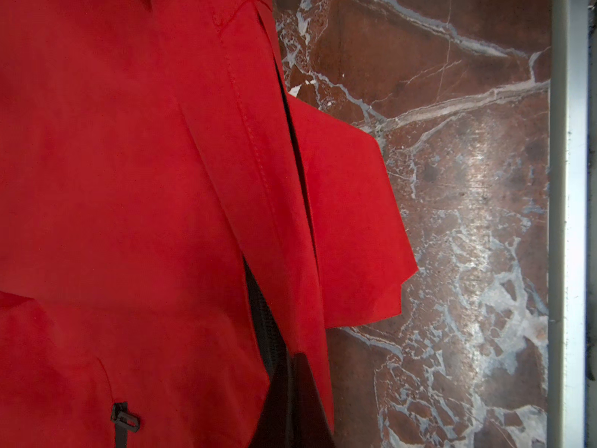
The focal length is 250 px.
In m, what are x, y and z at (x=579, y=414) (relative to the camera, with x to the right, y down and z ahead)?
(0.143, 0.090, 0.131)

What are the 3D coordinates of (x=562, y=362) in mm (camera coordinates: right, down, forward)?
(138, 67, 133)

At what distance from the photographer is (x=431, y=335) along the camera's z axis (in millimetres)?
149

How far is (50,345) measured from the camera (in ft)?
0.624

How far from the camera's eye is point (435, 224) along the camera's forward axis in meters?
0.150

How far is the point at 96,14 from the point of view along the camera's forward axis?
0.137 m

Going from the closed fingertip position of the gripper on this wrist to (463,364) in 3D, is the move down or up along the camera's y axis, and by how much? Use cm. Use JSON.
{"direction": "down", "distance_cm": 2.4}

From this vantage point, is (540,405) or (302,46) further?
(302,46)

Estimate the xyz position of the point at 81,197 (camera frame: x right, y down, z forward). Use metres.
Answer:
(-0.133, -0.015, 0.152)

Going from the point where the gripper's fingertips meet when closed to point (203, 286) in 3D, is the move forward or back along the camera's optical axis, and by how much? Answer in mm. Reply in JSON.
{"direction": "forward", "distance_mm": 54}

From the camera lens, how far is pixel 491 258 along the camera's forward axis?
0.143 m

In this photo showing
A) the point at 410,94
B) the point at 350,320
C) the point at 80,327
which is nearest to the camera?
the point at 350,320

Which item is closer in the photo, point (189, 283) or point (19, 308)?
point (189, 283)

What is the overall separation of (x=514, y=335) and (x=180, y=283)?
189mm

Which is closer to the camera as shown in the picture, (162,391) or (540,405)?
(540,405)

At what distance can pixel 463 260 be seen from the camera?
0.480 feet

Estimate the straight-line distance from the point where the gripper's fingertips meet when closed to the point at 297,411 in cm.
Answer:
2.8

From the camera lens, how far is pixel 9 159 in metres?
0.158

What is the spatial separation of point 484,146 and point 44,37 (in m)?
0.261

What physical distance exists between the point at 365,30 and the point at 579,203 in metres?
0.153

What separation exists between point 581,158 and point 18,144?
12.89 inches

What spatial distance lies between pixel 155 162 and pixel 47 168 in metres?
0.077

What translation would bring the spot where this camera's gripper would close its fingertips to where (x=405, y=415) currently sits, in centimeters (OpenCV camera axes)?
(6.6, 5.6, 5.7)

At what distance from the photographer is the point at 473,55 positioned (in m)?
0.148

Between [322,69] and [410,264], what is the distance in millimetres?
131

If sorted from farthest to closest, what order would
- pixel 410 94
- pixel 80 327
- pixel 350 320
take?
pixel 80 327 → pixel 410 94 → pixel 350 320

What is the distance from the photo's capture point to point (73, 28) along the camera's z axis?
0.458ft
